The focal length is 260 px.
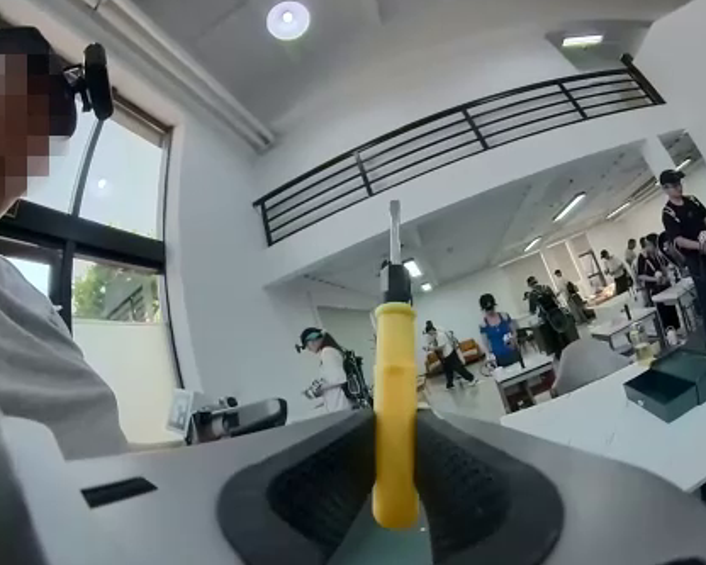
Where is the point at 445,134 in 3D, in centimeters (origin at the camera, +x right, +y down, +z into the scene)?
(110.4, -187.2, 283.5)

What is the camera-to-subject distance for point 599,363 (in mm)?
1047

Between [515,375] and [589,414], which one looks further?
[515,375]

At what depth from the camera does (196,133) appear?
2850 millimetres

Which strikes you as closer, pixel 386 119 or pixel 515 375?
pixel 515 375

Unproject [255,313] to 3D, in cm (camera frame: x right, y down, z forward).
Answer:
(-112.9, 34.6, 294.0)

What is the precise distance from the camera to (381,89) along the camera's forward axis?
3269mm

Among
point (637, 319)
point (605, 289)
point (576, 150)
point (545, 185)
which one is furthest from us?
point (605, 289)

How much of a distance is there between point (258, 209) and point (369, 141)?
1.827 meters

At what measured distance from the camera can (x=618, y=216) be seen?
4.585 metres

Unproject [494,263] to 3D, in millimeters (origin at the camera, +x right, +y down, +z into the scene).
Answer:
(3510, -484, 5789)

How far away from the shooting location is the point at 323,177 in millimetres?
3357

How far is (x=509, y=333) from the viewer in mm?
2437

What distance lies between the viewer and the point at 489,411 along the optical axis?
10.237ft

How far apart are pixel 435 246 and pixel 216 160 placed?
368.6 centimetres

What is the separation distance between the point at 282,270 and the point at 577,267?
22.234ft

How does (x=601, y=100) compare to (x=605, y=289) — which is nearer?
(x=601, y=100)

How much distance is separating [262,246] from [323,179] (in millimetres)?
1223

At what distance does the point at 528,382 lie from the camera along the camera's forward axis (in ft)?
7.492

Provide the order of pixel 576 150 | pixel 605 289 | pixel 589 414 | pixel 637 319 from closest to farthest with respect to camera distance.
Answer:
pixel 589 414 < pixel 637 319 < pixel 576 150 < pixel 605 289

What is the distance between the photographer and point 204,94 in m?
2.722

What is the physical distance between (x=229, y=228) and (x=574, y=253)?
7.417 m

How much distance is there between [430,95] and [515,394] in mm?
3987
